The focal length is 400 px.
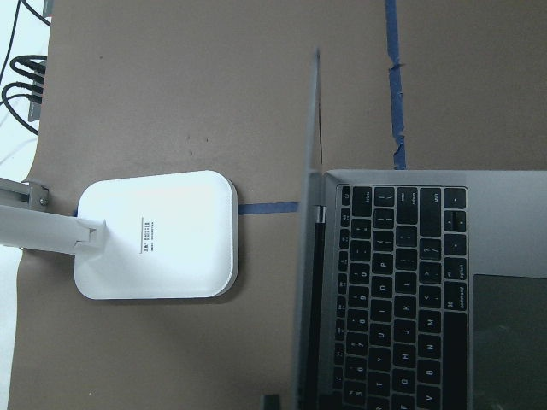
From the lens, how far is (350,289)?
1.112ft

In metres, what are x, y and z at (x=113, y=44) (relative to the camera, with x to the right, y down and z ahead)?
(-0.187, -0.189, 0.462)

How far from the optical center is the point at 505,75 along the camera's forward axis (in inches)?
13.42

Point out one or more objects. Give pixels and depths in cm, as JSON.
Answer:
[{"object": "keyboard", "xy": [402, 281], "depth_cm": 32.9}]

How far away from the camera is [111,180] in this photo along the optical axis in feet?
1.343

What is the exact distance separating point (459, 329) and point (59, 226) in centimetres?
34.1

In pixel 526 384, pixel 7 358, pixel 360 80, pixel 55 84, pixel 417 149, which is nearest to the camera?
pixel 526 384

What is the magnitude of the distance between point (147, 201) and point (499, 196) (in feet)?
1.037

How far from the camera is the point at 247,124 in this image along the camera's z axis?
0.399 metres

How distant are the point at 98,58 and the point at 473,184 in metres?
0.423

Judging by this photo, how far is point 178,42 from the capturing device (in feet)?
1.437

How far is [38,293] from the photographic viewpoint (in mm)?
428

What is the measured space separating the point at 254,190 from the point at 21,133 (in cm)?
34.2

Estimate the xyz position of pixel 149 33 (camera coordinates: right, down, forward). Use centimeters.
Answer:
(-14.1, -19.7, 45.0)

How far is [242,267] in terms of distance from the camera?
374 mm

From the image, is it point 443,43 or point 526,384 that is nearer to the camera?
point 526,384

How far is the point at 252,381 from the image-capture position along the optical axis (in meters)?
0.352

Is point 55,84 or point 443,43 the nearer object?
point 443,43
